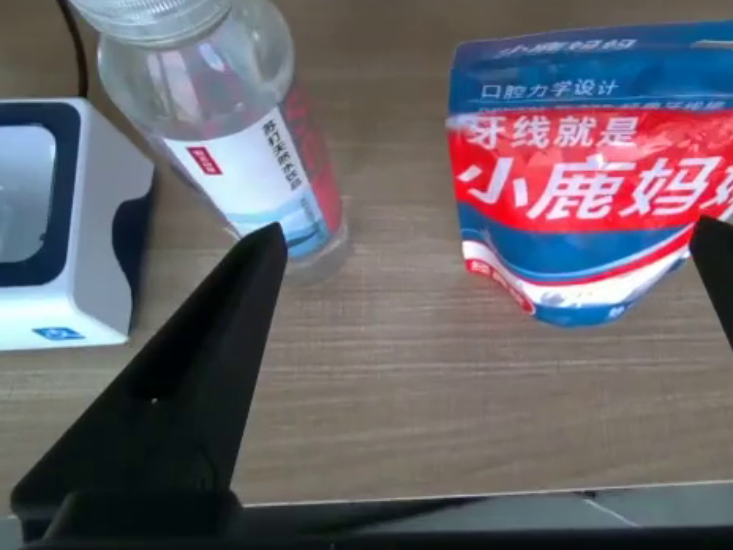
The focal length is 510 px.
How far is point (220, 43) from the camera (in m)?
0.15
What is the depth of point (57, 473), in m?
0.06
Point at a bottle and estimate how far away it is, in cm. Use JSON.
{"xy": [196, 41], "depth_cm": 14.3}
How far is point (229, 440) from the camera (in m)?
0.09
